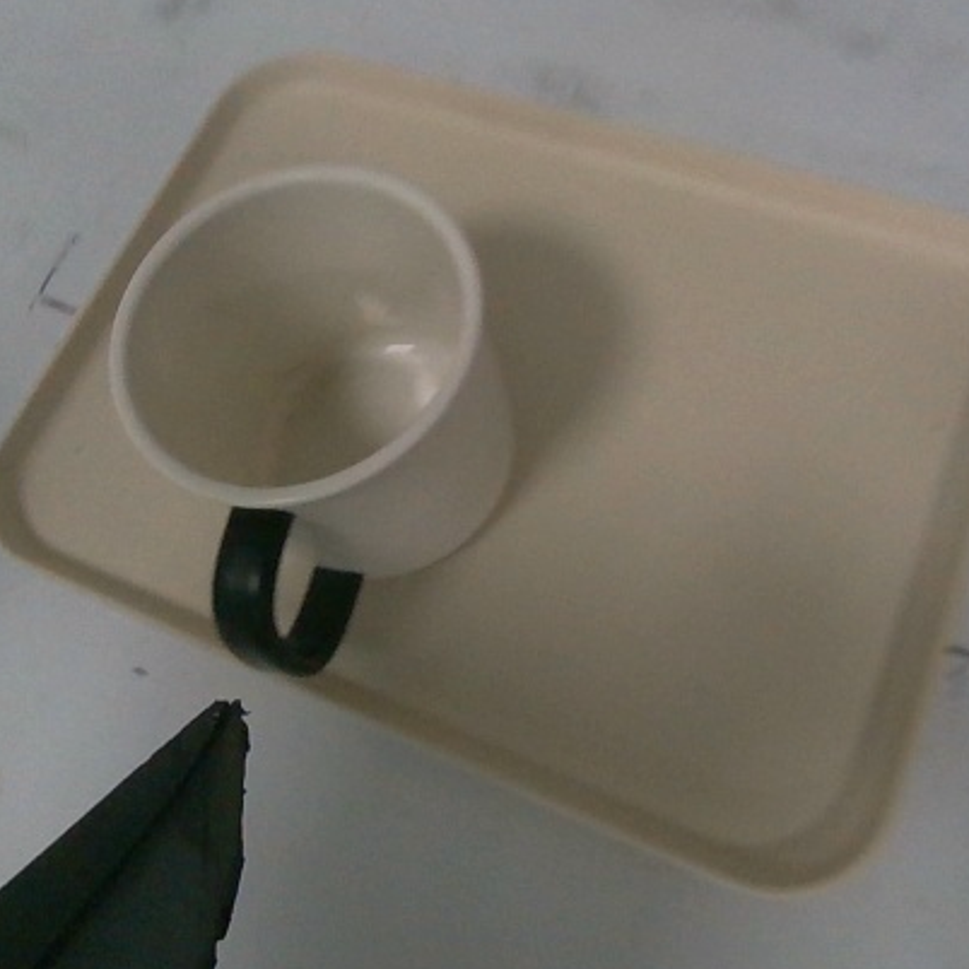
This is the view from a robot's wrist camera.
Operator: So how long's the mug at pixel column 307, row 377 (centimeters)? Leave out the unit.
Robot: 11.6
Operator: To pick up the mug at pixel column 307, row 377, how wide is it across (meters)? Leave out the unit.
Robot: 0.082
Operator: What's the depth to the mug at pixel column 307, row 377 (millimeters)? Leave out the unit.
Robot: 322
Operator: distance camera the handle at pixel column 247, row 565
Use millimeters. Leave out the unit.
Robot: 232
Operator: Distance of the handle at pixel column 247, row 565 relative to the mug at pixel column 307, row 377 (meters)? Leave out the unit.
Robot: 0.106
